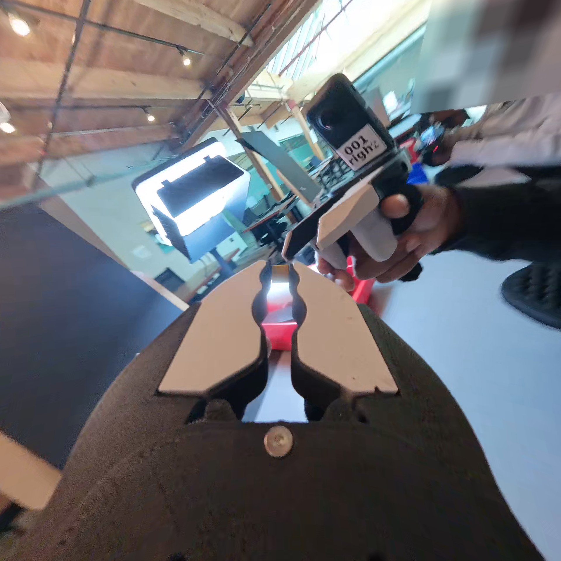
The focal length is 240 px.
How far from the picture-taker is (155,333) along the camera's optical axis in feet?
1.518

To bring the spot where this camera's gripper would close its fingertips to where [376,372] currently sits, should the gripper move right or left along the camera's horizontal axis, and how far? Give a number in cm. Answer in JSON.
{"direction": "right", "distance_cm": 2.8}

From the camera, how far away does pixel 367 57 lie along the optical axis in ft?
16.249

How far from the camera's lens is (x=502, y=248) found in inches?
9.37

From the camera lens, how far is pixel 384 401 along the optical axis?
0.062 m

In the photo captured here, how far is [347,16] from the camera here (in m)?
4.621

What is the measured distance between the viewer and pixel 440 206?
0.222 m

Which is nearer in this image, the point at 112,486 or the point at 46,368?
the point at 112,486

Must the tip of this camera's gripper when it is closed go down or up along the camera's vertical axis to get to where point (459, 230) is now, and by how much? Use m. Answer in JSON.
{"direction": "up", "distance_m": 0.041}

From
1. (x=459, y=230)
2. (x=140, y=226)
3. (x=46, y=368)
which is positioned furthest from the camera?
(x=140, y=226)

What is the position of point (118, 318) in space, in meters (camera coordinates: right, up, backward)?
(-0.309, -0.073, -0.449)

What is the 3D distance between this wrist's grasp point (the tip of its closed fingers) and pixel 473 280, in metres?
0.427

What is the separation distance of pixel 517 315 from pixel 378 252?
29.7cm

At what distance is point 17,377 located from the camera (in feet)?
1.131

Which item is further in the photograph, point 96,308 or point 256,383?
point 96,308

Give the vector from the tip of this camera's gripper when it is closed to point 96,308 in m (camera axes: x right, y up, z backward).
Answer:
(-0.346, -0.062, -0.298)

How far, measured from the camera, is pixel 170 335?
79mm

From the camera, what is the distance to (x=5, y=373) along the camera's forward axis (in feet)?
1.122

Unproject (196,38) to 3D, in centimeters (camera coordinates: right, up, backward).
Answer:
(-128.2, 369.3, -359.1)

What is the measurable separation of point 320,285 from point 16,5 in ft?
12.507

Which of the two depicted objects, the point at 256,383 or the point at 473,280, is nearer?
the point at 256,383

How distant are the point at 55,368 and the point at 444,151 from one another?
3.914 ft

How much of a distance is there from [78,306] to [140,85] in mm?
4555

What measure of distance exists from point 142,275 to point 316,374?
1.805 feet

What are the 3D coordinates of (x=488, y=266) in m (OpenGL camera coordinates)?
(0.365, 0.024, -0.414)

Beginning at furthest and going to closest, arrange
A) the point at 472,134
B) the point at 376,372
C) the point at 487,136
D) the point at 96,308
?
the point at 472,134, the point at 487,136, the point at 96,308, the point at 376,372

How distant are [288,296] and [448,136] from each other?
0.876 meters
